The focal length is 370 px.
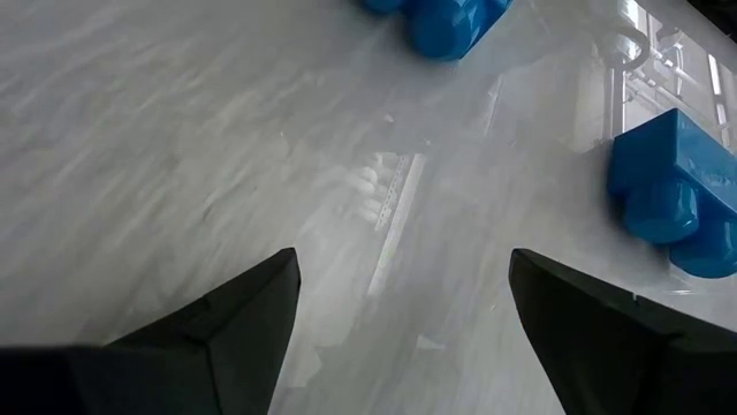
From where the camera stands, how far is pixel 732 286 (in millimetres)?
205

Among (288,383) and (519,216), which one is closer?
(288,383)

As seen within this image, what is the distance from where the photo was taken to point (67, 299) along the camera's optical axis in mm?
89

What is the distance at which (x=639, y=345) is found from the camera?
6.1cm

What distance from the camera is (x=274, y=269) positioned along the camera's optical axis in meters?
0.09

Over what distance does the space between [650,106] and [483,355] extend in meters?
0.21

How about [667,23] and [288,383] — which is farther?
[667,23]

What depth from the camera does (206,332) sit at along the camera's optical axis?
6.1 cm

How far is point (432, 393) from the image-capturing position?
0.12 m

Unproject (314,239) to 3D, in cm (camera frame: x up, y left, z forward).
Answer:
(-1.0, 1.7, 11.8)

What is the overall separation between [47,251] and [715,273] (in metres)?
0.26

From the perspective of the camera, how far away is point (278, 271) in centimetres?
8.8

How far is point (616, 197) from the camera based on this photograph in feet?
0.61

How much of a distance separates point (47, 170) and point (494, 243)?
14.5 cm

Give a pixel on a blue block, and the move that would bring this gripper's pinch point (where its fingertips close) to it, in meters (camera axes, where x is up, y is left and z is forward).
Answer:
[675,189], offset (0.026, -0.125, 0.054)

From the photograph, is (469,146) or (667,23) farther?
(667,23)

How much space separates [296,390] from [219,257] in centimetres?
4.3

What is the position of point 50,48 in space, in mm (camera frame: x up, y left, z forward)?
(45, 91, 105)
